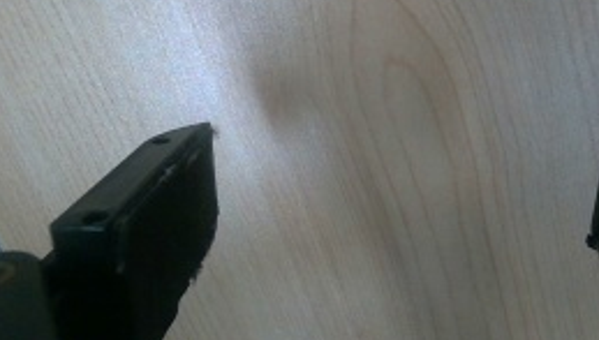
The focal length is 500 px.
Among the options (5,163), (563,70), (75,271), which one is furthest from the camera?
(5,163)

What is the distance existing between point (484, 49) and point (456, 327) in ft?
0.28

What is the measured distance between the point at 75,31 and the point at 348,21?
72 millimetres

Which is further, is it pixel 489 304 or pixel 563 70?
pixel 489 304

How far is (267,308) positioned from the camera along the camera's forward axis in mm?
160

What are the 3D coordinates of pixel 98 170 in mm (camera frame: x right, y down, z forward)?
(-56, 0, 150)

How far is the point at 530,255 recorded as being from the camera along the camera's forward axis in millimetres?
146

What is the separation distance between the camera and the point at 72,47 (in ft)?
0.46

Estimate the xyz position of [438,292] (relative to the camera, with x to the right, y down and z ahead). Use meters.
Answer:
(0.043, 0.037, 0.153)

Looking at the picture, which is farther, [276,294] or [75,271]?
[276,294]

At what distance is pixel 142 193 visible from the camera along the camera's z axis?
0.07 metres

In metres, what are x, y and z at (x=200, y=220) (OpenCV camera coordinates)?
(-0.018, 0.009, 0.094)

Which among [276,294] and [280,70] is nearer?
[280,70]

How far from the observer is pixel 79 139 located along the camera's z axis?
0.484ft

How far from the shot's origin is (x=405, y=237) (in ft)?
0.48

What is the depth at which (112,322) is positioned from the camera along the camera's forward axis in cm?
7.1

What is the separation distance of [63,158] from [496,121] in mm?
122

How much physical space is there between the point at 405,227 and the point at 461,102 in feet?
0.13

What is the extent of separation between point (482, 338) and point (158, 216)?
0.395 ft

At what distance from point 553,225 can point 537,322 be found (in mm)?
33

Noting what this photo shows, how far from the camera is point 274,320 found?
0.528 feet

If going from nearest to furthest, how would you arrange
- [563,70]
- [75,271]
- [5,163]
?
1. [75,271]
2. [563,70]
3. [5,163]

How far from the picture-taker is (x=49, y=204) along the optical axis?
0.15 meters
